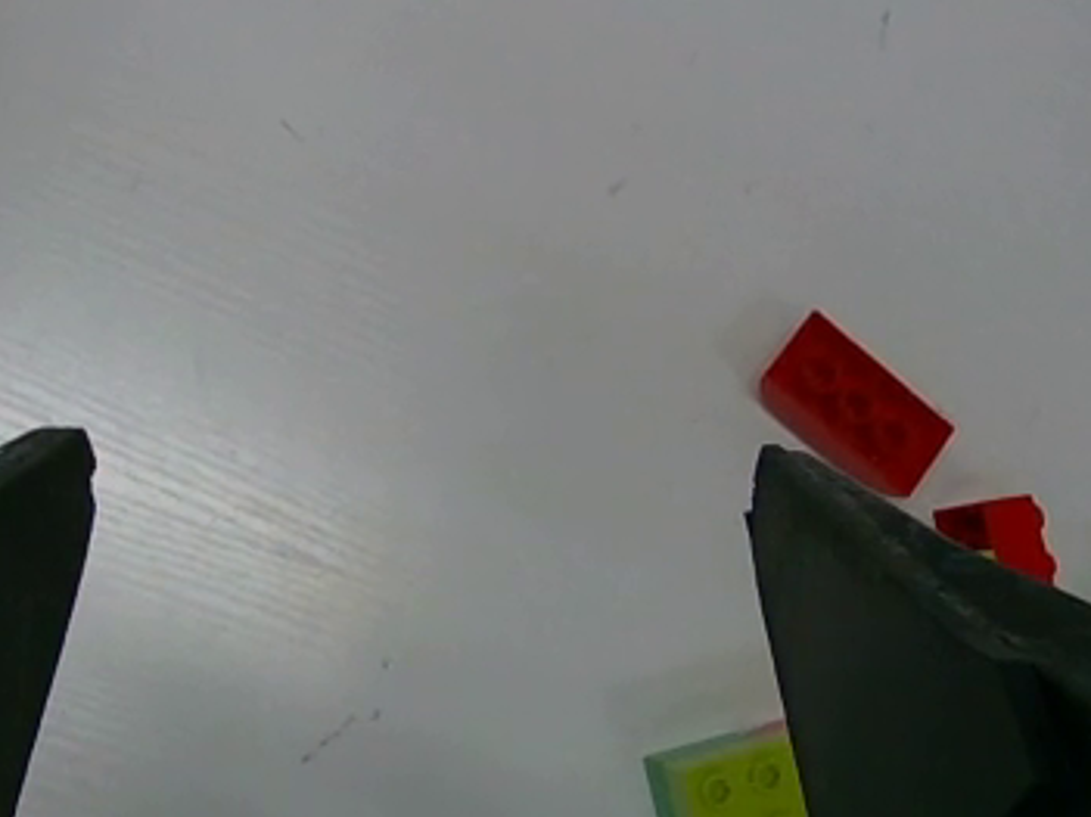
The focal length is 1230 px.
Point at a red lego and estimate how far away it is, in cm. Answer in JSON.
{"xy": [825, 383], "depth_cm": 40.9}
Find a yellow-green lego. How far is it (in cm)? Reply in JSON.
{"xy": [728, 793], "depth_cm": 35.3}
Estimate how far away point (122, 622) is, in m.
0.37
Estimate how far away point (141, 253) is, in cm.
40.1
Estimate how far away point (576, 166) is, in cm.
43.3
